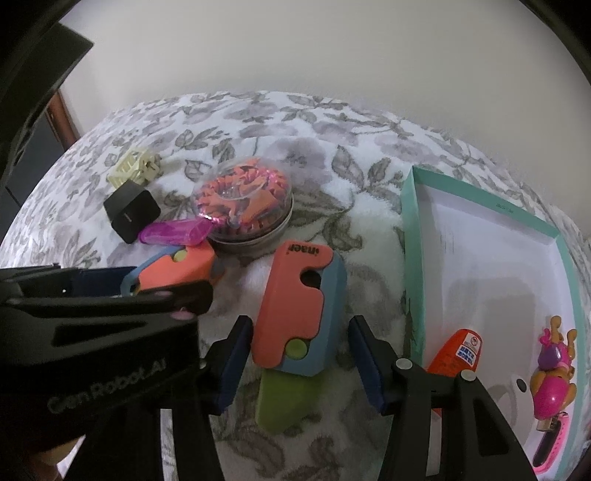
The distance from the camera to pixel column 403, row 236 is 0.15 meters.
Looking through the camera, pixel column 403, row 146 is about 0.22 meters away.
The distance from the camera to pixel column 386, row 113 is 0.26 meters.
From the lens, pixel column 279, row 205 is about 0.14 meters away.
The distance between the lens and pixel column 282, row 297 is 0.11 meters.
